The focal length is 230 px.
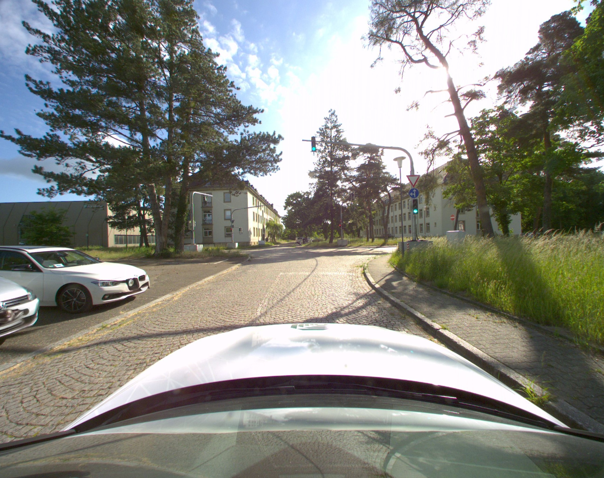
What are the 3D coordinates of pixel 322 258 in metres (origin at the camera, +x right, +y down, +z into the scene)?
(1.15, 1.49, 16.10)

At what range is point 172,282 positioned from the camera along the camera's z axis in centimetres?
848

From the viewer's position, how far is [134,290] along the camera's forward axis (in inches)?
229

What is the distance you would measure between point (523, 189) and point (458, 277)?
71.2ft

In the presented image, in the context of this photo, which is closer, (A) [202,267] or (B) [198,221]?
(A) [202,267]

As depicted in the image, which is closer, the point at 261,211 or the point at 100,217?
the point at 100,217

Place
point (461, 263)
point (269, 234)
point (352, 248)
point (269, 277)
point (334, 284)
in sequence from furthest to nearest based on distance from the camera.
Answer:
point (269, 234), point (352, 248), point (269, 277), point (334, 284), point (461, 263)

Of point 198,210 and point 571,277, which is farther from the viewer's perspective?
point 198,210

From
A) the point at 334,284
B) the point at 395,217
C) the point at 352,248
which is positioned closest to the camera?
the point at 334,284

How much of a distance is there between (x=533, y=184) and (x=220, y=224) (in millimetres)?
45910

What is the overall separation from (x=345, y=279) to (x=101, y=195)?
14.1m

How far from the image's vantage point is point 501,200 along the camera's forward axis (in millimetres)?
20143

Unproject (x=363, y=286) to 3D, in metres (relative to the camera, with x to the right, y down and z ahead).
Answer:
(1.84, 1.54, 7.27)

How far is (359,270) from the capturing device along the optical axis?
1066 centimetres

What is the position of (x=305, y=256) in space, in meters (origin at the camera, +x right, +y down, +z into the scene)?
(-0.04, 1.52, 18.87)

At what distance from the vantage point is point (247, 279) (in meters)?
8.67

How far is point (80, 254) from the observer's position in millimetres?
6370

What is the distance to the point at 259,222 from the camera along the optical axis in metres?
57.9

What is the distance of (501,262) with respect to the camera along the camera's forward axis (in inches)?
201

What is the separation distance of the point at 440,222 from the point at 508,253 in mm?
49253

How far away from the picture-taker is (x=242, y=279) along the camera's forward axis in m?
8.89

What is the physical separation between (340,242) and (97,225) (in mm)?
48864

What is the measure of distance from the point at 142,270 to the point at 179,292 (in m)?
1.30
